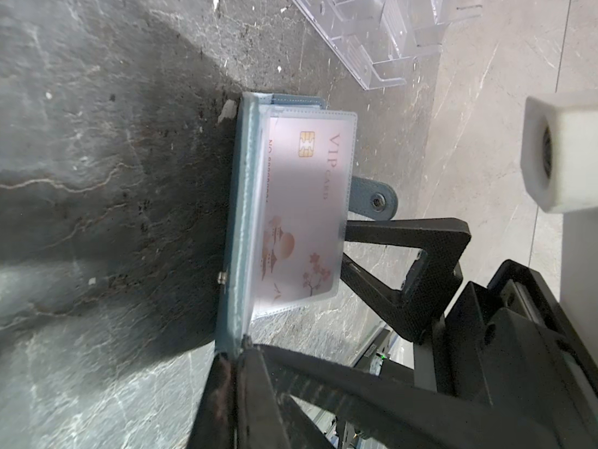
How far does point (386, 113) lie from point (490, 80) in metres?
0.434

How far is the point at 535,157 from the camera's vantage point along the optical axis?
0.434 ft

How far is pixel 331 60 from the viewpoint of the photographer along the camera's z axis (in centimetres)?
23.2

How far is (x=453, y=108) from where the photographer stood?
2.410 feet

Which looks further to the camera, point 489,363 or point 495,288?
point 495,288

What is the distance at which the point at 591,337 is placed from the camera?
0.143 meters

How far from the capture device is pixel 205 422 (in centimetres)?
7.2

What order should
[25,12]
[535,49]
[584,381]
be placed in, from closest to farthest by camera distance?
1. [25,12]
2. [584,381]
3. [535,49]

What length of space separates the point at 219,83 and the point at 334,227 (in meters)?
0.094

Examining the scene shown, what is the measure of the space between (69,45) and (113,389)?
9.9 cm

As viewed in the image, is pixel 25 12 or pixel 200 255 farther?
pixel 200 255

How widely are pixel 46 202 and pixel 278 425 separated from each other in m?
0.071

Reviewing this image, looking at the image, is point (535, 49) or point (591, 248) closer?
point (591, 248)

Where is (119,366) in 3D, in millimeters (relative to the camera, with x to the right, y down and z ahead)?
(-59, 43, 118)

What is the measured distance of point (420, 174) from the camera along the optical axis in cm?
69.0

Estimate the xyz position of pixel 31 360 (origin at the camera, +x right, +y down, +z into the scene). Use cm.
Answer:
(-6.9, 3.3, 9.0)

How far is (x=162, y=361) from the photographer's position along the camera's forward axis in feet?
0.453

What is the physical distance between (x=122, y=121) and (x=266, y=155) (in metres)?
0.064

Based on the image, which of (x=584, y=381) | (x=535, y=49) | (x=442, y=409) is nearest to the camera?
(x=442, y=409)

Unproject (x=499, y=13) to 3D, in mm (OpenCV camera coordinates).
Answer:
(358, -364, 693)

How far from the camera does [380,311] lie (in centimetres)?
22.2

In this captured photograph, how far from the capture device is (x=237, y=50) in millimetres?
140

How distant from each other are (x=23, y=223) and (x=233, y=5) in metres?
0.104
